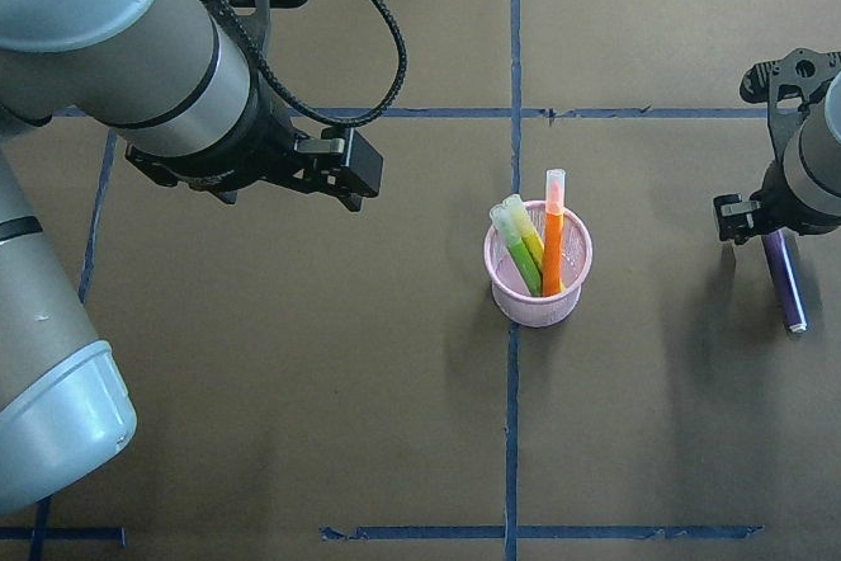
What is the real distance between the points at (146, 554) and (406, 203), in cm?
37.6
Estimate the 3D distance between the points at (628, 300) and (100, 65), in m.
0.551
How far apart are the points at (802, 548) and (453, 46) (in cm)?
58.3
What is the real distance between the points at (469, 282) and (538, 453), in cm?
16.8
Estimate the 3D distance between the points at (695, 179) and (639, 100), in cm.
10.1
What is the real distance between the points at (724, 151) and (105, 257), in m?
0.606
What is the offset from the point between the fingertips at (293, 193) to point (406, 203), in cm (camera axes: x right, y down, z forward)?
4.8, 0.3, 22.5
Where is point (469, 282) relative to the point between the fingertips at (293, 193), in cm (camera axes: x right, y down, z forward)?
11.1, 7.7, 19.6
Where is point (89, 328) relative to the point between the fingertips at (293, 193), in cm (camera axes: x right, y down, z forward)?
-2.4, 6.6, -24.1
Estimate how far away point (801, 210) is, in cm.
66.8
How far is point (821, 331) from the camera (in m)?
0.821
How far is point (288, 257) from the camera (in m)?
0.843
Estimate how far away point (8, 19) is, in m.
0.325
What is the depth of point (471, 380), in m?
0.801
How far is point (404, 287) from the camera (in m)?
0.832
